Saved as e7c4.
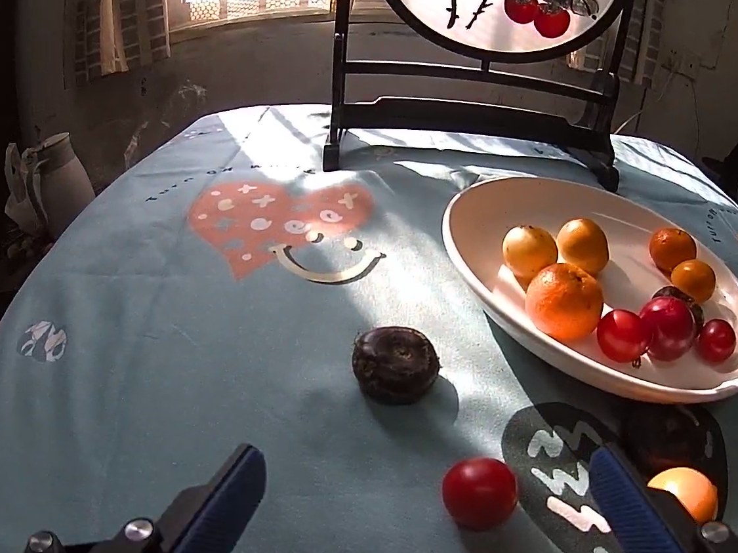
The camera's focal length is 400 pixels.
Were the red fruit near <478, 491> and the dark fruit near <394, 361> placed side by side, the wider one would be the dark fruit.
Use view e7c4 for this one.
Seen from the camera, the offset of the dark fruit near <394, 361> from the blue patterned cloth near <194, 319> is 12.3 cm right, 2.1 cm down and 1.9 cm back.
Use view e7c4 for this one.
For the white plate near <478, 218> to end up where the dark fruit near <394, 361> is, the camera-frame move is 5.6 cm left, 10.2 cm down and 10.8 cm back.
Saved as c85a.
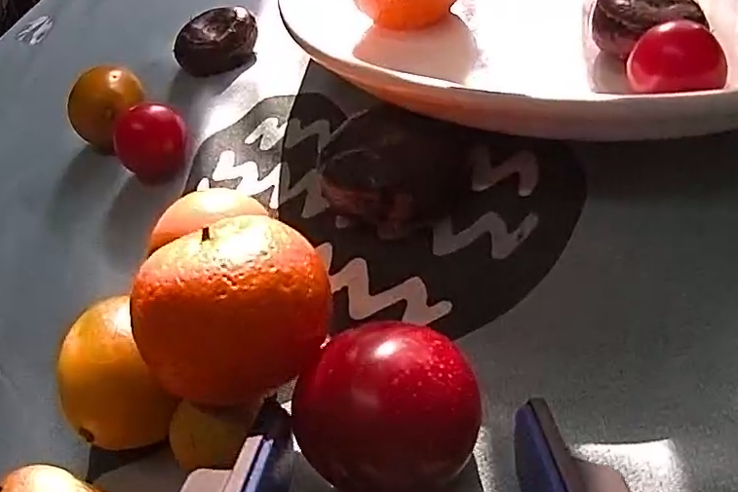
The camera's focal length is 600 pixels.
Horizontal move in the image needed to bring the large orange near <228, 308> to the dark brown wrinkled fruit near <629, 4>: right.
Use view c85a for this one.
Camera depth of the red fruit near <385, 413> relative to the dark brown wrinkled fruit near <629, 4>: closer.
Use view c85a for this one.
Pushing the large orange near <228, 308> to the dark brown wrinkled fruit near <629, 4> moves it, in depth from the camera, farther
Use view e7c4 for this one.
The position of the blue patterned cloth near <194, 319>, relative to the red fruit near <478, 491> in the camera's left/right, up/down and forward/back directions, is 15.9 cm left, 6.9 cm up and 6.7 cm forward.
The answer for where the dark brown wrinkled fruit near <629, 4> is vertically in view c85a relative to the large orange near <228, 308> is up.
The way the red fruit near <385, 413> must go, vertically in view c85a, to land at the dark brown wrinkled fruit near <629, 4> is up.
